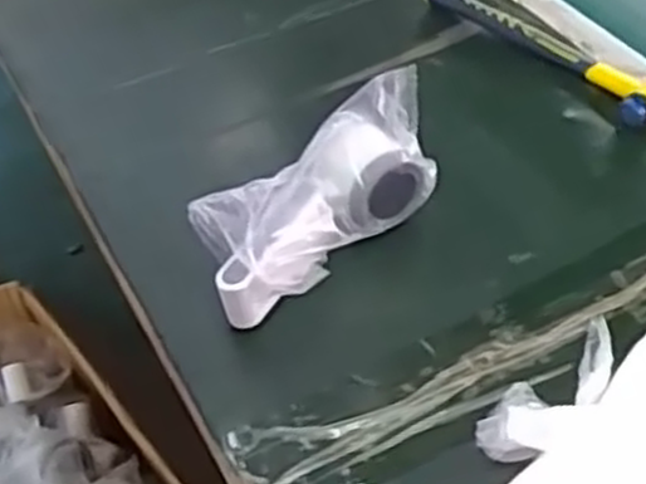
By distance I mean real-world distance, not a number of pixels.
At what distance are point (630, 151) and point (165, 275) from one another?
347 mm

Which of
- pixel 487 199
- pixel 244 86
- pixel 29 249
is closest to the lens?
pixel 487 199

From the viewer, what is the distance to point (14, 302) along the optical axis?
3.573 ft

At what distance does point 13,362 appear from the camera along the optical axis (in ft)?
3.46

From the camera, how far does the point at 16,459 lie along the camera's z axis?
950 mm

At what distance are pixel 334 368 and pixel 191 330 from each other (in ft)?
0.37

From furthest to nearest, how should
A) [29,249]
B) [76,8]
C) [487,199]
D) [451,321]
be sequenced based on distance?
[29,249] > [76,8] > [487,199] > [451,321]

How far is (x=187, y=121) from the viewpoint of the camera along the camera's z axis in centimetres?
78.2

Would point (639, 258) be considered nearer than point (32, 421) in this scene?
Yes

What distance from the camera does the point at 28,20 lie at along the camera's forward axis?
2.952ft

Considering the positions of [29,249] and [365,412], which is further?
[29,249]

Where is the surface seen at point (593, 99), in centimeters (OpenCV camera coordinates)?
(20.6, -10.8, 73.5)

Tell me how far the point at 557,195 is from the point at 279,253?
20.8cm

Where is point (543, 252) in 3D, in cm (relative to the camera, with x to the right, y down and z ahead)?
(14.6, 0.7, 64.1)

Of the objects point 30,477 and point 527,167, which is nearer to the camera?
point 527,167

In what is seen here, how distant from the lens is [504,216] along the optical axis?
669 millimetres

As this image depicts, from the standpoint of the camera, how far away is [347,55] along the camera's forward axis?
32.48 inches

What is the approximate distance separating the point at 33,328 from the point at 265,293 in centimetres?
55.2

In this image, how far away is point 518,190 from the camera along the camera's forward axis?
0.69 meters

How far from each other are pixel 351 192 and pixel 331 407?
0.470ft

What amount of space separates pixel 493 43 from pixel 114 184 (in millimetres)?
328

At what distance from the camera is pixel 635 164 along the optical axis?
0.69m

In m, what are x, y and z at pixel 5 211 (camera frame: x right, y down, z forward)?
(-0.592, -0.057, 1.879)
